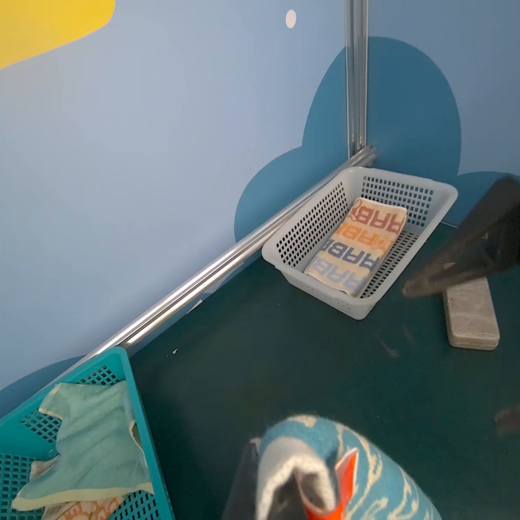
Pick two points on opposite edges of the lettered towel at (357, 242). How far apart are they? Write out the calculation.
Real size ≈ 12.7 cm
Endpoints: (337, 228), (382, 259)
Apparent size = √((382 - 337)² + (259 - 228)²) = 55 px
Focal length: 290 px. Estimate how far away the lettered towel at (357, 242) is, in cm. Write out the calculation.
Depth = focal length × real size / apparent size = 290 × 12.7 / 55 = 67.0 cm
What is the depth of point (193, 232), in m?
0.60
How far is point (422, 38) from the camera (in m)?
0.56
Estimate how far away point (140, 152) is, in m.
0.47
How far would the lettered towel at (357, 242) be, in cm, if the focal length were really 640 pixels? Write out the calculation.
Depth = focal length × real size / apparent size = 640 × 12.7 / 55 = 147.8 cm
